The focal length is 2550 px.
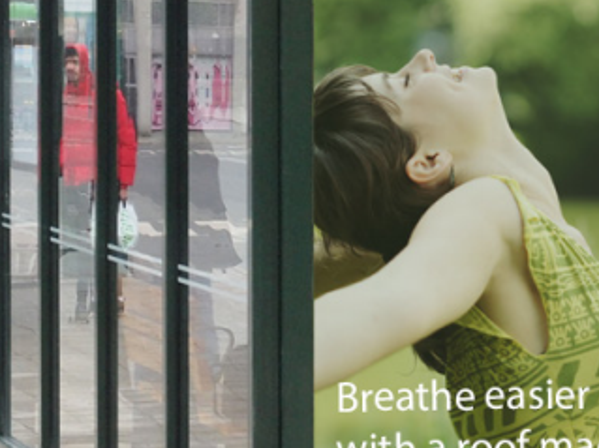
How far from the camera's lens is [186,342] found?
2.81 metres

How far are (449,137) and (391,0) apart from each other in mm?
221

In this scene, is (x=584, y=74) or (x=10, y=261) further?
(x=10, y=261)

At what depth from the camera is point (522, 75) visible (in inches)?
103

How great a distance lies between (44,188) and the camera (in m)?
3.10

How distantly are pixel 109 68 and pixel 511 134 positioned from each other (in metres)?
0.48

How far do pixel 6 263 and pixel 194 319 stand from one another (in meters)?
0.67

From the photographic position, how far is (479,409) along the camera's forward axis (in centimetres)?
257

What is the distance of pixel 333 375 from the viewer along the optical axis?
8.44 ft

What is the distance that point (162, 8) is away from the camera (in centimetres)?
266

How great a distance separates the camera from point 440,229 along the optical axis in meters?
2.39

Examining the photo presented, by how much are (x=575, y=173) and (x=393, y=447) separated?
37 cm

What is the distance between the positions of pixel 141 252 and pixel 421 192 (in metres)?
0.47

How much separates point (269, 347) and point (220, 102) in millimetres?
263

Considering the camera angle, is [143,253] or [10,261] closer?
[143,253]

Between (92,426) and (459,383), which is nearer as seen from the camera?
(459,383)

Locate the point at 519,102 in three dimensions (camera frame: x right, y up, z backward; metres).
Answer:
(0.23, 0.13, -2.62)

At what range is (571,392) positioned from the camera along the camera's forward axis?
250cm

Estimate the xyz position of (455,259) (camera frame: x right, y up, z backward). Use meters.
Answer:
(0.15, -0.03, -2.38)

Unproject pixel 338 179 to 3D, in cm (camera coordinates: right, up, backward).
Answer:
(4, 5, -258)

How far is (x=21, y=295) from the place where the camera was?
3.34 m
